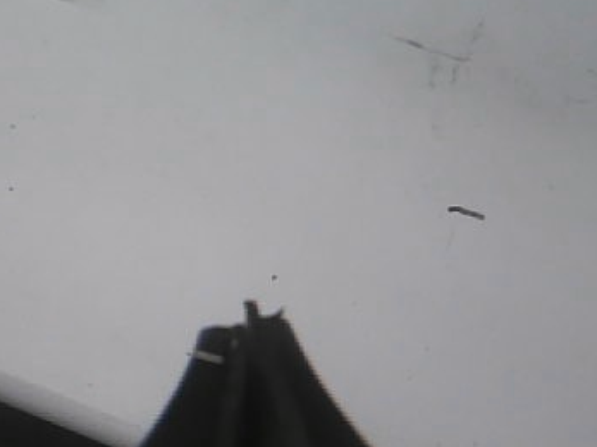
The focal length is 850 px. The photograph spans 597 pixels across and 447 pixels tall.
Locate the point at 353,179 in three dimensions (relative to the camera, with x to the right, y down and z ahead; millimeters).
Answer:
(24, -19, 370)

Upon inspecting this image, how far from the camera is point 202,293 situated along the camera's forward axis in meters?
0.349

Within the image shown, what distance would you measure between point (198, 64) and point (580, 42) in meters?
0.177

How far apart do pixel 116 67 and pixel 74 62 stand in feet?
0.062

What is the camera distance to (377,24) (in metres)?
0.394

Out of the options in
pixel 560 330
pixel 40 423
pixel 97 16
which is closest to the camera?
pixel 40 423

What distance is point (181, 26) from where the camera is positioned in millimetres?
385

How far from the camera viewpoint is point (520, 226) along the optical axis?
371mm

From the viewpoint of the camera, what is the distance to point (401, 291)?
0.357 m

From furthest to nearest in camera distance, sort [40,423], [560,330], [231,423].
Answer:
1. [560,330]
2. [40,423]
3. [231,423]

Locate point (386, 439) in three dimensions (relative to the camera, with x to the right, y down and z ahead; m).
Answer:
(0.033, 0.083, 0.339)

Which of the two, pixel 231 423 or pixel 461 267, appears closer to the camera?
pixel 231 423

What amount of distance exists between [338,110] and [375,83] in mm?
23

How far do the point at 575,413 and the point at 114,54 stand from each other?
245 millimetres

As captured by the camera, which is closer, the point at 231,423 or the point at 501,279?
the point at 231,423

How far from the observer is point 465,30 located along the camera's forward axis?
39.7cm

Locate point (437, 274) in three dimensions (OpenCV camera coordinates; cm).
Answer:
(5.8, 2.1, 36.1)

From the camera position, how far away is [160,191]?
360mm

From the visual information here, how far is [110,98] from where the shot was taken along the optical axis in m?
0.370

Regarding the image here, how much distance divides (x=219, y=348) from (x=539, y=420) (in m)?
0.252

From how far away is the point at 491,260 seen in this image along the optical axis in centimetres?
36.5

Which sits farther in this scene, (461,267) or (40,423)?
(461,267)
